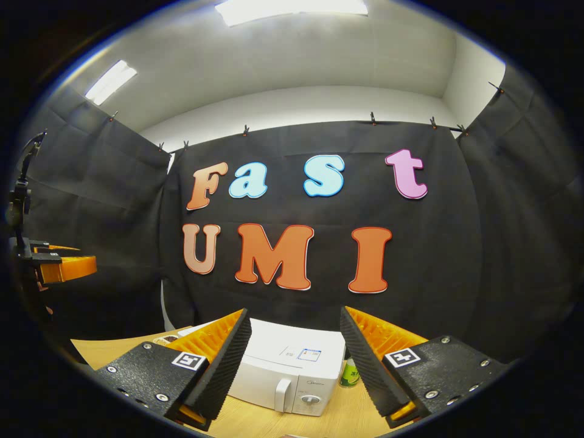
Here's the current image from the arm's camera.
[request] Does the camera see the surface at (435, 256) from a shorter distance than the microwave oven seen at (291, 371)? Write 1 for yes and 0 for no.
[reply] 0
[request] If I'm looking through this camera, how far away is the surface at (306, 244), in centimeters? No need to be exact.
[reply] 76 centimeters
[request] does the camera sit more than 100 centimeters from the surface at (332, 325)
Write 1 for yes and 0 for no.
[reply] 0
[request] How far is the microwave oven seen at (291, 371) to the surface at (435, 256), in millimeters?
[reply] 675 millimeters
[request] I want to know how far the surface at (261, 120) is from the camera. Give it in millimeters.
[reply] 1628 millimeters
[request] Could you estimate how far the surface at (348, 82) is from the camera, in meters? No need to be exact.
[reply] 1.49 meters
